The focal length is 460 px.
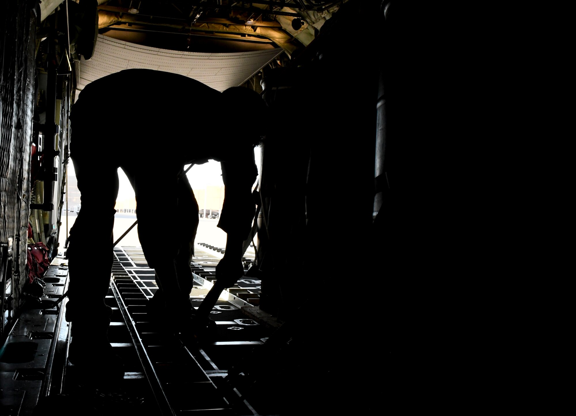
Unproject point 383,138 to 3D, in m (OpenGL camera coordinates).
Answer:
(0.42, 0.31, -2.05)

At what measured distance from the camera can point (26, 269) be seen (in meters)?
3.94

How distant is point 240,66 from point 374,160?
781cm

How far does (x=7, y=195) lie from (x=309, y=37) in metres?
7.05

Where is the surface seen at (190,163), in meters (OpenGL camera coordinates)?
(-0.56, 0.25, -2.65)

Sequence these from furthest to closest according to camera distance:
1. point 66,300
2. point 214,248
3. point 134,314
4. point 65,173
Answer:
1. point 214,248
2. point 65,173
3. point 66,300
4. point 134,314

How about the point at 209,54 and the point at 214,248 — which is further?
the point at 214,248

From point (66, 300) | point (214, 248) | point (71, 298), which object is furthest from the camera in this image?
point (214, 248)

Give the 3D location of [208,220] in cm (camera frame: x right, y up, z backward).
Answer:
(-735, -118, -4281)

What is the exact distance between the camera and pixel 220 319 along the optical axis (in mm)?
3539

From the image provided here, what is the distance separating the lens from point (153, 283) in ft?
17.4

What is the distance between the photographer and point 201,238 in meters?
16.1

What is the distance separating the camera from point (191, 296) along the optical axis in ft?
15.1

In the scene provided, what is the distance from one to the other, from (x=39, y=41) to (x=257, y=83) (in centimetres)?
612

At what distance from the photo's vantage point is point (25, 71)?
10.7ft

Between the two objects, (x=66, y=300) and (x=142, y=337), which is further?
(x=66, y=300)

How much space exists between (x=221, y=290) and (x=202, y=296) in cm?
232

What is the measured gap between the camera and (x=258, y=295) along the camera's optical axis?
4785 mm

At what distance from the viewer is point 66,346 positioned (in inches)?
101

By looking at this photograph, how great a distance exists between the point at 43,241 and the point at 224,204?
20.5 ft

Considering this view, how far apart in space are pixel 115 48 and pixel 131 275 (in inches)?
182

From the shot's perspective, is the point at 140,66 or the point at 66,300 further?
the point at 140,66

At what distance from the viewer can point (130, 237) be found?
15.8 meters
